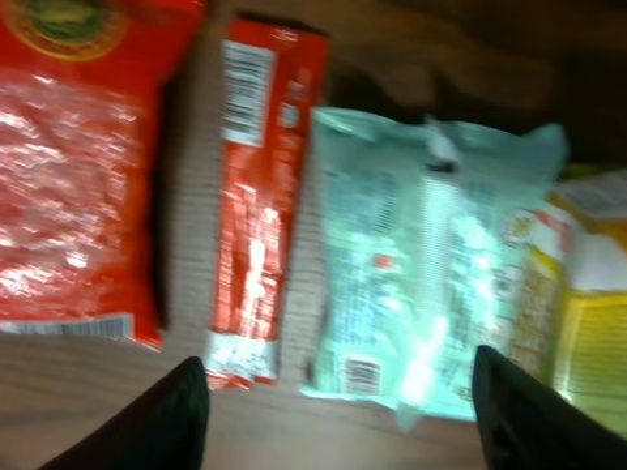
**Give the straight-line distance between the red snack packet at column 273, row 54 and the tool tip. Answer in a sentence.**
The red snack packet at column 273, row 54 is 108 mm away.

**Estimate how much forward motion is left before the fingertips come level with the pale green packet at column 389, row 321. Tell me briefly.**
The pale green packet at column 389, row 321: 54 mm.

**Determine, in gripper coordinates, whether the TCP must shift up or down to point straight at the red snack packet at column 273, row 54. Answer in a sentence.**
In the tool frame, pointing straight at the red snack packet at column 273, row 54 requires the gripper to move up.

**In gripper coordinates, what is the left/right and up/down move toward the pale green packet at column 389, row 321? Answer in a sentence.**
You'd move 22 mm to the right and 21 mm down.

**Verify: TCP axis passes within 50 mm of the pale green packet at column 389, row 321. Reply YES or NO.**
YES

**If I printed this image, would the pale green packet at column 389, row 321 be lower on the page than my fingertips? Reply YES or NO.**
NO.

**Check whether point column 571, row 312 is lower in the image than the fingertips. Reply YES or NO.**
NO.

